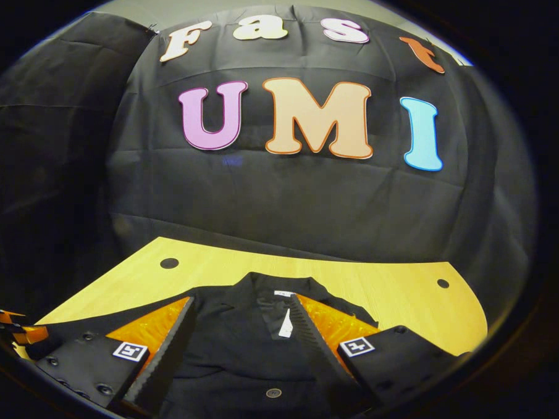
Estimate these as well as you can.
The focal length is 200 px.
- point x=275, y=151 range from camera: 676 millimeters
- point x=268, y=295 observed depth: 425 millimeters
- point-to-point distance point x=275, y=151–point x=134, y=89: 834 millimeters
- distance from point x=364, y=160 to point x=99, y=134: 1137 millimeters
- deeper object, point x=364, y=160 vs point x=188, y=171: Point x=188, y=171
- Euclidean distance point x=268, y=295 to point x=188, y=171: 617 millimeters
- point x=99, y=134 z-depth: 624 millimeters
